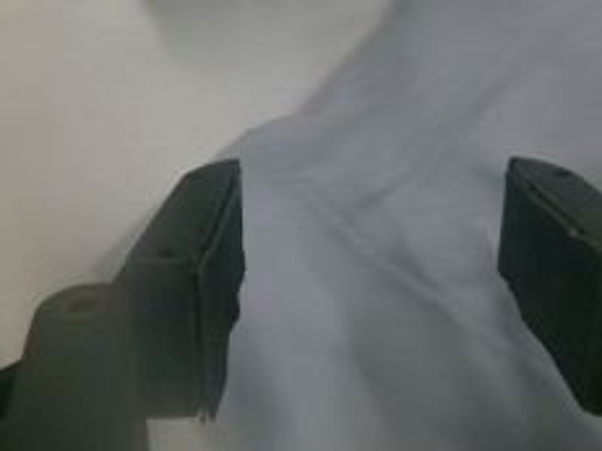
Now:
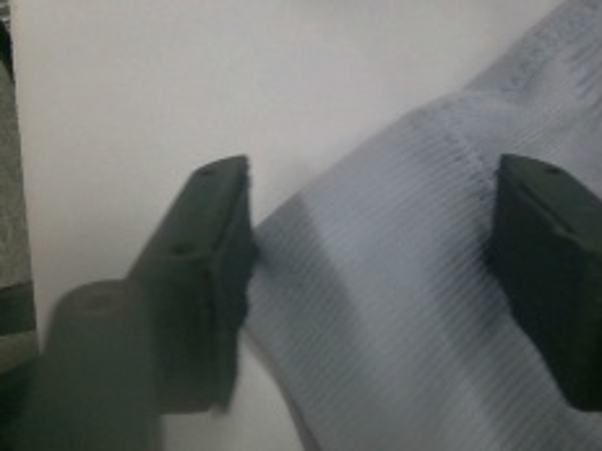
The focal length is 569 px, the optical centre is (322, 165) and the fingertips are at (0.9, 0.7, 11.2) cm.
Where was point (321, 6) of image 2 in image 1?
[201, 67]
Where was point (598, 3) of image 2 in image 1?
[386, 33]
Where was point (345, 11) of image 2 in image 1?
[217, 69]
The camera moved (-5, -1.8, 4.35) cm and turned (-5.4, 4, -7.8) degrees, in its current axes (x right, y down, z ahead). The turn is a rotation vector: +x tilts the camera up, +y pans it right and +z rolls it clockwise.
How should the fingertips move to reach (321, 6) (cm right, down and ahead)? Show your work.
Same point in image 1: (201, 67)
Lens distortion: small
Corrected for the turn = (201, 67) rotated by (5.4, -4, 7.8) degrees = (174, -10)
Shift in x = 174 - 321 = -147 px
Pixels from centre = 174 - 322 = -148 px
Depth = (focal length * move right - pixels from centre * move ahead) / shift = (569 * (-5) - (-148) * 4.35) / (-147) = (-2845 - (-643.8)) / (-147) = -2201.2 / (-147) = 15.0 cm
Right of the camera = (x - centre x) * depth / focal length = (321 - 322) * 15.0 / 569 = 0.0 cm
Down from the camera = (y - centre y) * depth / focal length = (6 - 165) * 15.0 / 569 = -4.2 cm
Offset = (right, down, depth) - fingertips = (0.0, -4.2, 15.0) - (0.9, 0.7, 11.2) = (-0.9, -4.9, 3.8) cm
Between the fingers? no
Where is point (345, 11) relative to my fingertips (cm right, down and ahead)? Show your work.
Same point in image 1: (217, 69)
Lens distortion: small
Corrected for the turn = (217, 69) rotated by (5.4, -4, 7.8) degrees = (191, -6)
Shift in x = 191 - 345 = -154 px
Pixels from centre = 191 - 322 = -131 px
Depth = (focal length * move right - pixels from centre * move ahead) / shift = (569 * (-5) - (-131) * 4.35) / (-154) = (-2845 - (-569.85)) / (-154) = -2275.15 / (-154) = 14.8 cm
Right of the camera = (x - centre x) * depth / focal length = (345 - 322) * 14.8 / 569 = 0.6 cm
Down from the camera = (y - centre y) * depth / focal length = (11 - 165) * 14.8 / 569 = -4.0 cm
Offset = (right, down, depth) - fingertips = (0.6, -4.0, 14.8) - (0.9, 0.7, 11.2) = (-0.3, -4.7, 3.6) cm
Between the fingers? no
